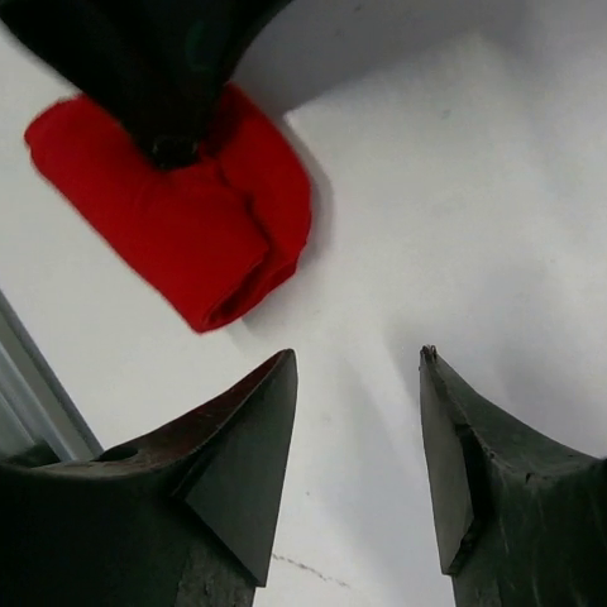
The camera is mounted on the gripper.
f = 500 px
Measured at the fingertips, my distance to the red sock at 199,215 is 79 millimeters.
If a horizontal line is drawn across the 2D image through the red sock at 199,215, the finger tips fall below it.
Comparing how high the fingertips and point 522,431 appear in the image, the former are higher.
